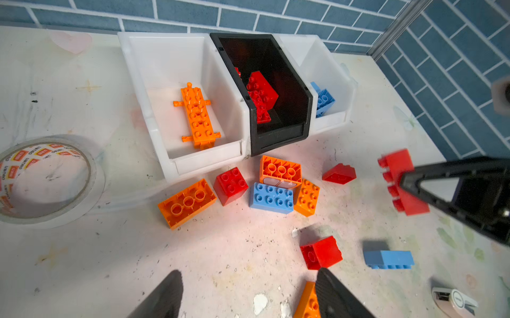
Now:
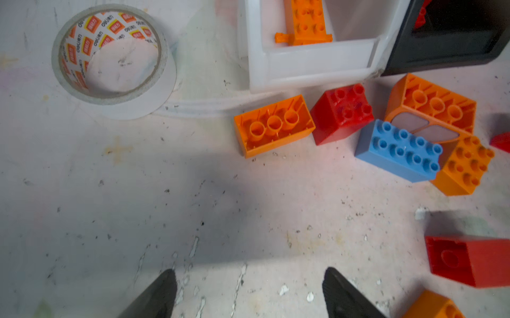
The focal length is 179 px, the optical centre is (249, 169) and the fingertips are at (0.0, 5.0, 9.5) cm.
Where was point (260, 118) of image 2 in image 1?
[178, 198]
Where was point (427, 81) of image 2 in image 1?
[273, 158]
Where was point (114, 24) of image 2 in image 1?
[41, 150]
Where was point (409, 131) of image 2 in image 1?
[274, 185]
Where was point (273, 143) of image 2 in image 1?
[190, 215]
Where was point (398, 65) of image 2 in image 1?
[258, 150]
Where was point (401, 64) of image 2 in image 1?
[259, 149]
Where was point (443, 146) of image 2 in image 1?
[293, 190]
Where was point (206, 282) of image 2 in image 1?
out of view
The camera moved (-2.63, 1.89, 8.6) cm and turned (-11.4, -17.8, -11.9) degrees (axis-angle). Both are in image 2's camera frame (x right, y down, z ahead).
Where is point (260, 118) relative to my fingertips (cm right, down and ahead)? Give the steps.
In image 1: (178, 198)
Lens distortion: small, but non-square pixels can throw off triangulation
Depth by eye ≈ 15.9 cm
Right of the camera ≈ 1.0 cm
Down from the camera ≈ -4.3 cm
Offset = (right, down, depth) - fingertips = (1.0, -4.3, 15.9) - (0.0, 5.0, 9.5) = (1.0, -9.3, 6.4) cm
Between the fingers? no
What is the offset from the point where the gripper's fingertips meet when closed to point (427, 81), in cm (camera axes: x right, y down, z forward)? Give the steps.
In image 1: (273, 158)
Lens distortion: small
Without the rotation = (273, 158) rotated by (11.4, 17.8, 11.9) degrees = (342, 131)
Parallax in x = 342 - 427 = -85 px
Pixels from centre = 342 - 249 = 93 px
Depth = (focal length × move right - pixels from centre × move ahead) / parallax = (179 × (-2.63) - 93 × 8.6) / (-85) = (-470.77 - 799.8) / (-85) = -1270.57 / (-85) = 14.9 cm
Right of the camera ≈ 14.9 cm
Down from the camera ≈ -6.9 cm
Offset = (right, down, depth) - fingertips = (14.9, -6.9, 14.9) - (0.0, 5.0, 9.5) = (14.9, -11.9, 5.4) cm
Between the fingers? no
